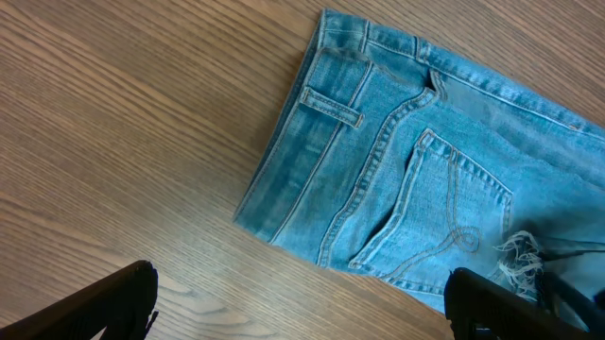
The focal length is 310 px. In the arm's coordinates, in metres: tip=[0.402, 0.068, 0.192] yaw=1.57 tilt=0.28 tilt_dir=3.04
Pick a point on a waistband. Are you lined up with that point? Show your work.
Waistband: pixel (284, 165)
Where the gripper would land: (297, 181)
Error right in the picture ≈ -0.010 m
Error up in the picture ≈ 0.011 m
Picture right, in the arm's axes = (cos(yaw), sin(yaw)) = (cos(1.57), sin(1.57)) = (0.001, 1.000)
Picture up, in the arm's axes = (-sin(yaw), cos(yaw)) = (-1.000, 0.001)
Move = error right × picture right + error up × picture up = -0.010 × (0.001, 1.000) + 0.011 × (-1.000, 0.001) = (-0.011, -0.010) m
Target = tip + move = (0.402, 0.068) + (-0.011, -0.010) = (0.391, 0.058) m
Distance to move = √((-0.011)² + (-0.010)²) = 0.015 m
Lined up (within 0.02 m)? 0.015 < 0.02, so yes
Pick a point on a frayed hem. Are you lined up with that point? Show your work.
Frayed hem: pixel (514, 253)
Where the gripper would land: (297, 181)
Error right in the picture ≈ 0.201 m
Error up in the picture ≈ -0.074 m
Picture right, in the arm's axes = (cos(yaw), sin(yaw)) = (cos(1.57), sin(1.57)) = (0.001, 1.000)
Picture up, in the arm's axes = (-sin(yaw), cos(yaw)) = (-1.000, 0.001)
Move = error right × picture right + error up × picture up = 0.201 × (0.001, 1.000) + (-0.074) × (-1.000, 0.001) = (0.074, 0.201) m
Target = tip + move = (0.402, 0.068) + (0.074, 0.201) = (0.476, 0.269) m
Distance to move = √(0.074² + 0.201²) = 0.214 m
Lined up (within 0.02 m)? 0.214 ≥ 0.02, so no
